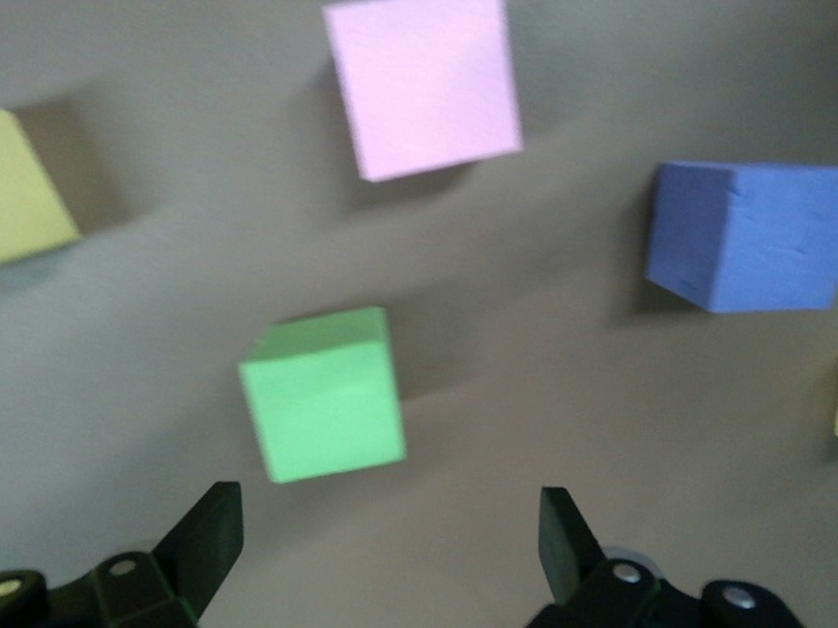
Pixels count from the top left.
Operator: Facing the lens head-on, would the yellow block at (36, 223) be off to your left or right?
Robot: Right.
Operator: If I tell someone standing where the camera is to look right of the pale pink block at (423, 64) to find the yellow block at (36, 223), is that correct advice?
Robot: No.
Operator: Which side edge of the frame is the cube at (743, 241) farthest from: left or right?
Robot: Left.
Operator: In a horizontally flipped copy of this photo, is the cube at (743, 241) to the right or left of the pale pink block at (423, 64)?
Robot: Left.
